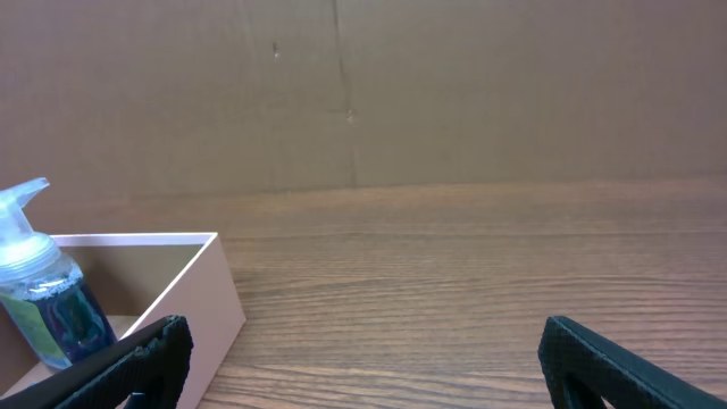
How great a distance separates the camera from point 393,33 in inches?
20.61

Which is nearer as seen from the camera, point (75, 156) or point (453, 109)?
point (453, 109)

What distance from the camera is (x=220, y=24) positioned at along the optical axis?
54.4cm

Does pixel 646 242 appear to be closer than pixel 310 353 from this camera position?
No

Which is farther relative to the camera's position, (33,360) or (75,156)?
(75,156)

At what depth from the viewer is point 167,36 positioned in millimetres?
562

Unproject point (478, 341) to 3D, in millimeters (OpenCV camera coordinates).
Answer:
(104, 122, 322)

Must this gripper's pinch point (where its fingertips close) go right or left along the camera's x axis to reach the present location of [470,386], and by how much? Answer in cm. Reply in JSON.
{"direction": "right", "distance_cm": 8.6}

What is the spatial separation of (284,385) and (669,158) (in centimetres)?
63.1

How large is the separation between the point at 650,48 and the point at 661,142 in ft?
0.470

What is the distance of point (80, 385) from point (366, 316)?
31.7 centimetres

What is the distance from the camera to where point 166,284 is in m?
0.365

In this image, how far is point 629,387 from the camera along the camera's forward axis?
64 mm

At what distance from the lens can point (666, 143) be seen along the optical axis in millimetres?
548

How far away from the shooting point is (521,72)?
52.7cm

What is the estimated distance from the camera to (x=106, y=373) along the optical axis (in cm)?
6.7

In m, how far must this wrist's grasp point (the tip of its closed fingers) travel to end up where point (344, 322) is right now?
0.277

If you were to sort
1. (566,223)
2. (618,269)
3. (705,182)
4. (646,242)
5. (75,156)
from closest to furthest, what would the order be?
(618,269)
(646,242)
(566,223)
(705,182)
(75,156)

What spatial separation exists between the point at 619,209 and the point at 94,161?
2.864 ft

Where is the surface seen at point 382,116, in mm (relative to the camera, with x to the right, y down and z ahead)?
(35, -136, 580)

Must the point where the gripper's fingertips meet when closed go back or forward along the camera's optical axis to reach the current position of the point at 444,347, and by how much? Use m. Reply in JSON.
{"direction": "forward", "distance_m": 0.226}

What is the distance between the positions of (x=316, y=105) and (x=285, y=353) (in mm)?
385

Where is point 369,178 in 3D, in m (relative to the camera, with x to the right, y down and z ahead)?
(0.016, -0.041, 0.631)

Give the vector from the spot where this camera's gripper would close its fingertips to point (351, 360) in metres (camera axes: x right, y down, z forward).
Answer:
(-0.007, 0.101, 0.222)

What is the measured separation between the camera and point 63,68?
0.606 meters

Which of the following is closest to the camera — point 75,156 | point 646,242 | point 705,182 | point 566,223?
point 646,242

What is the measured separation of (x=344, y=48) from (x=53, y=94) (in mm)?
516
